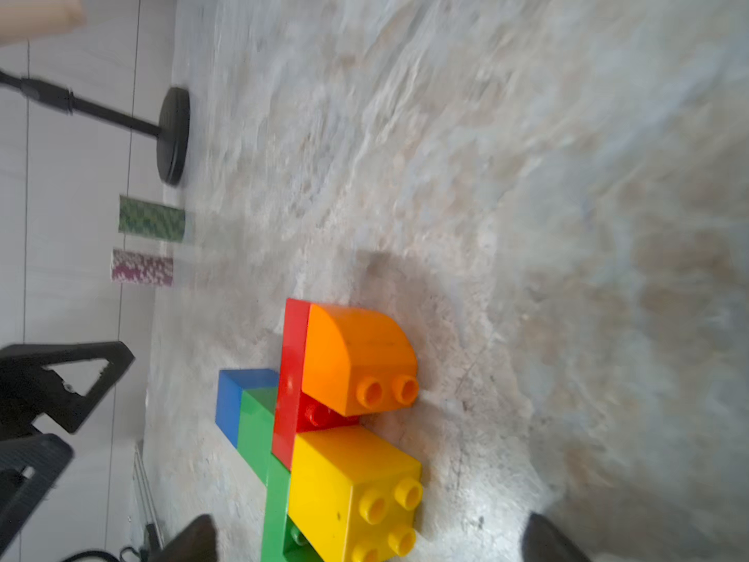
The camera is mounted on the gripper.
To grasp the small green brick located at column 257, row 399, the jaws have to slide left.
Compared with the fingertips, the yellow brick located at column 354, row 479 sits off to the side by 0.4 centimetres to the left.
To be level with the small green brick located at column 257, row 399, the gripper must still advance 8.0 centimetres.
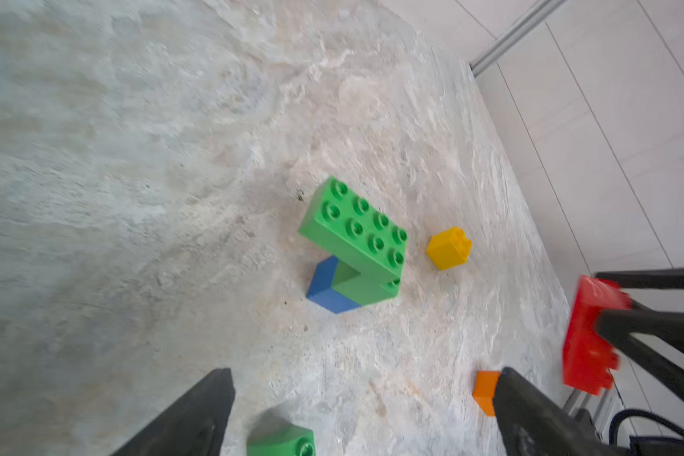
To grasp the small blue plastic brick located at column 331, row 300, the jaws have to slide left.
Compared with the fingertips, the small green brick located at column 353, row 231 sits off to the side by 0.5 centimetres to the left.
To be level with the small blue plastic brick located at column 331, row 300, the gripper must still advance 10.1 centimetres.
